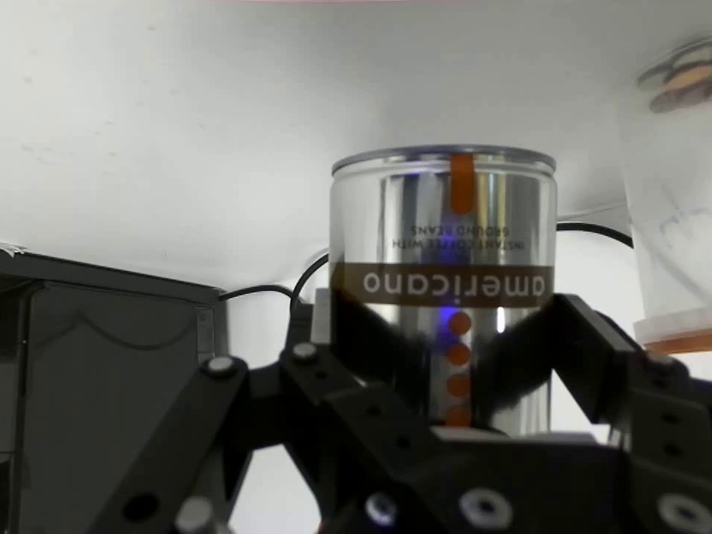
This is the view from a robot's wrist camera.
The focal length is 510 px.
> Which object lies further away from the lens, the spot at x=389, y=403 or the spot at x=708, y=303?
The spot at x=708, y=303 is more distant.
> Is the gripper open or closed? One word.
Closed
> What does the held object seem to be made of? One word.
Metal
> Say how far the can at x=445, y=230 is from the spot at x=452, y=38. No need to be exact.
I get 12 centimetres.
> Which sits further from the lens, the spot at x=452, y=38 or the spot at x=612, y=204?
The spot at x=612, y=204, it's more distant.
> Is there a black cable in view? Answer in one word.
Yes
> At what distance from the camera does the can at x=445, y=230 appear? No need to be exact.
It's roughly 14 centimetres from the lens.
